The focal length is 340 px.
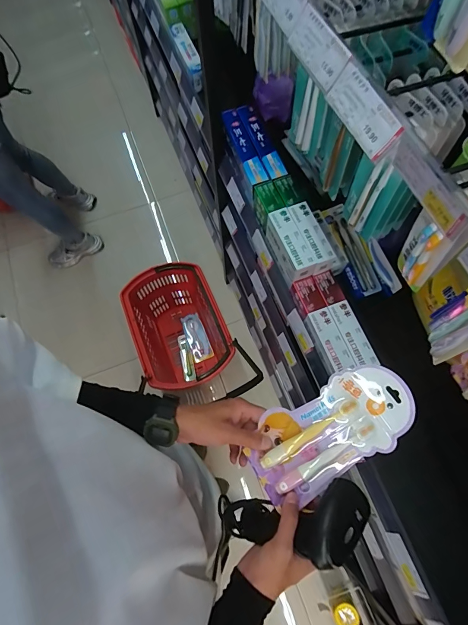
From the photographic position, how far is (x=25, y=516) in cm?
21.3

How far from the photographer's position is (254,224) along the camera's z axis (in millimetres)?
839

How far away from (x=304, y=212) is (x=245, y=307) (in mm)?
833

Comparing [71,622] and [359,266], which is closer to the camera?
[71,622]

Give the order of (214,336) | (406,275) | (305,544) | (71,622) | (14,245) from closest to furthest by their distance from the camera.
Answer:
(71,622)
(305,544)
(406,275)
(214,336)
(14,245)

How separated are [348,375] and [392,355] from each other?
1.289 ft

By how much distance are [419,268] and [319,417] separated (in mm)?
251

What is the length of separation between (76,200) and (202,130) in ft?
3.249

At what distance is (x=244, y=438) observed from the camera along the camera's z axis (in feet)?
1.425

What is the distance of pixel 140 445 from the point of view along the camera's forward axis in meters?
0.416

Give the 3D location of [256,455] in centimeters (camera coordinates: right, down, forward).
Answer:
(2.9, 18.4, 44.3)

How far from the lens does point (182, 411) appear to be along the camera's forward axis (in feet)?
1.434

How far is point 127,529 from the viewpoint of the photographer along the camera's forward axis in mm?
284

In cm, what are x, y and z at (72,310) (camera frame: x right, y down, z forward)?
(-81.0, -0.8, 172.6)

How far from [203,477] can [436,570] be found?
0.533 m

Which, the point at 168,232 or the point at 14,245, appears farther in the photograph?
the point at 168,232

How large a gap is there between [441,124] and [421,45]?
0.388 feet

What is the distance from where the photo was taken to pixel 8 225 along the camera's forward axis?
169.5 cm

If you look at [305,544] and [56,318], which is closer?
[305,544]

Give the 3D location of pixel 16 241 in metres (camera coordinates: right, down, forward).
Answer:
(-1.053, -0.343, 1.661)

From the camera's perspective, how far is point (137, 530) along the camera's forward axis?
29.5cm

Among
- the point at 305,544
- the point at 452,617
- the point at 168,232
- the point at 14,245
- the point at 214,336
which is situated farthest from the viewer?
the point at 168,232

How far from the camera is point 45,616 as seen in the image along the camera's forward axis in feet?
0.623
